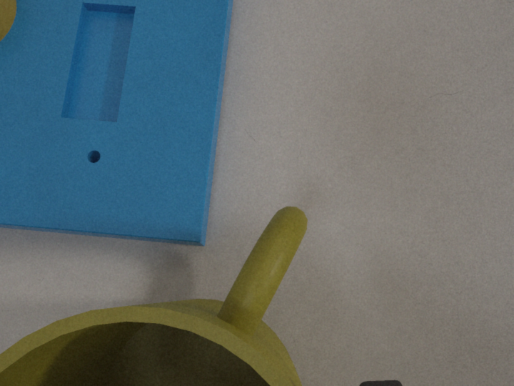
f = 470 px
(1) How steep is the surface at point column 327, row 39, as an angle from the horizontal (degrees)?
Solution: about 0°
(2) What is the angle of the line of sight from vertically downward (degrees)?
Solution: about 12°
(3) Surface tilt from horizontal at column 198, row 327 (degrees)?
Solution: about 0°
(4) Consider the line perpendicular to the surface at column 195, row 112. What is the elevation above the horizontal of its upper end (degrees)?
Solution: about 90°
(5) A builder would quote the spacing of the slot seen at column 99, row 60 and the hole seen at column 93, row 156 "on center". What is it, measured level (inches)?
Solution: about 1.7 inches
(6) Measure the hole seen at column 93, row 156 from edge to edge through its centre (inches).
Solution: about 0.2 inches
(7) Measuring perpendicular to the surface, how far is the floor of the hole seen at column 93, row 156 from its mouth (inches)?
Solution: about 0.4 inches
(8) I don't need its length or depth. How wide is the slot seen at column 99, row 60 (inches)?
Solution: about 0.9 inches
